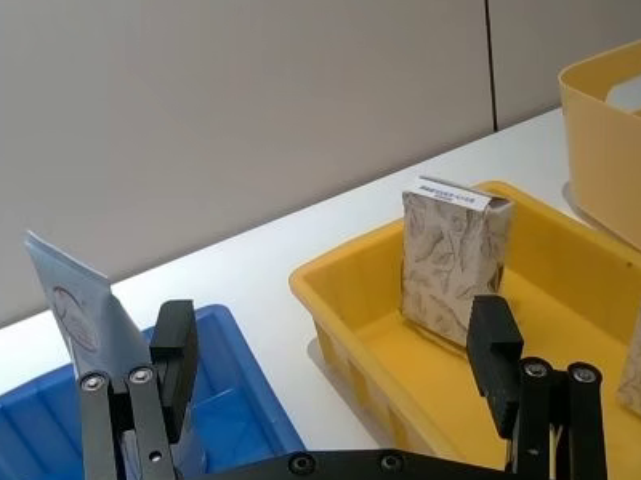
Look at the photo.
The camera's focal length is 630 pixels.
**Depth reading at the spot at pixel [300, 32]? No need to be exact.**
approx. 0.56 metres

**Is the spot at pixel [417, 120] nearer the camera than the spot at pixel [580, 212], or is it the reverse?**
the spot at pixel [580, 212]

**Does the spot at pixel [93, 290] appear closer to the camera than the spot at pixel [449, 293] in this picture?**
yes

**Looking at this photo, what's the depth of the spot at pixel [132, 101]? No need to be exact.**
approx. 0.52 metres

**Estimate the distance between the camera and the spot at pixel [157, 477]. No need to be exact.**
approx. 0.13 metres

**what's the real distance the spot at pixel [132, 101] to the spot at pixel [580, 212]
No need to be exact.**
approx. 0.40 metres

